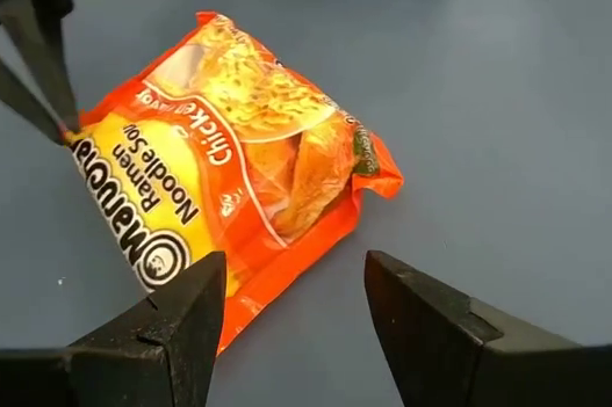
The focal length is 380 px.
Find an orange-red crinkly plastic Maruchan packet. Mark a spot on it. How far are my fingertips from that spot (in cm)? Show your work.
Where the fingertips would meet: pixel (303, 271), depth ≈ 10.9 cm
Orange-red crinkly plastic Maruchan packet: pixel (220, 151), depth ≈ 14.8 cm
Forward = object depth − fingertip depth = 14.8 − 10.9 = 3.9 cm
Right of the fingertips ≈ -2.9 cm
Down from the fingertips ≈ -4.0 cm
Total distance = √(forward² + right² + down²) = √(3.9² + (-2.9)² + (-4.0)²) = 6.3 cm
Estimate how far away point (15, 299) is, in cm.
19.4
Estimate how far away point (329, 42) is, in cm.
21.5
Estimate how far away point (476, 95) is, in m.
0.178
